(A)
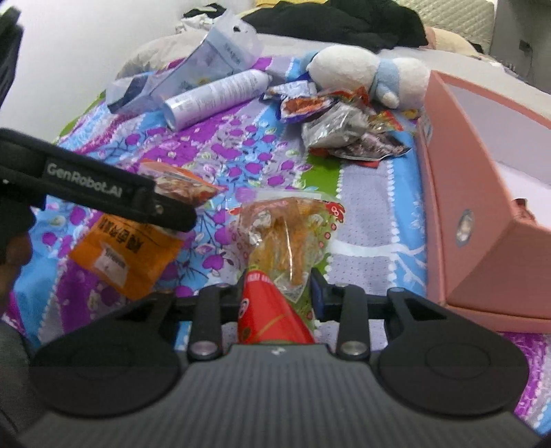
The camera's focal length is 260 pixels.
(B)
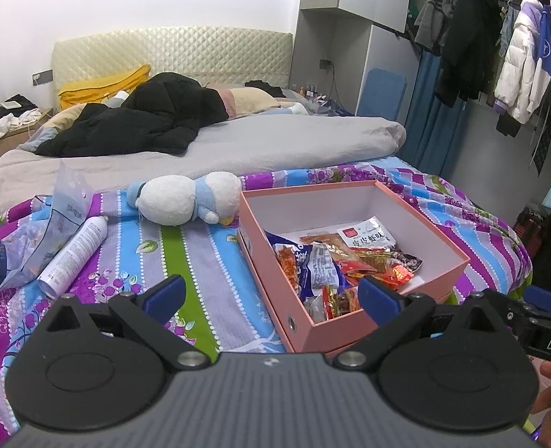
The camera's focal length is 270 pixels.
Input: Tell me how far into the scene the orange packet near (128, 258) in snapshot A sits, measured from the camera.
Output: 15.2 cm.
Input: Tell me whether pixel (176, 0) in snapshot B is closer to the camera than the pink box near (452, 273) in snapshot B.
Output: No.
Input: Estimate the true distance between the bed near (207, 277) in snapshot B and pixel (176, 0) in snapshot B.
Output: 193.8 cm.
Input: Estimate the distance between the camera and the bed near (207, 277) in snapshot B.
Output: 47.5 cm.
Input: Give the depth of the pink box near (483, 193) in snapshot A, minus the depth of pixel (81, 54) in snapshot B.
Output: -106.6 cm.
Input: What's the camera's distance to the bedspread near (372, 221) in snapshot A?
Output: 23.3 cm.
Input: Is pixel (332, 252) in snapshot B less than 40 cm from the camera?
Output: No.
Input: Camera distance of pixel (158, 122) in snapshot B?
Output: 78.9 cm.
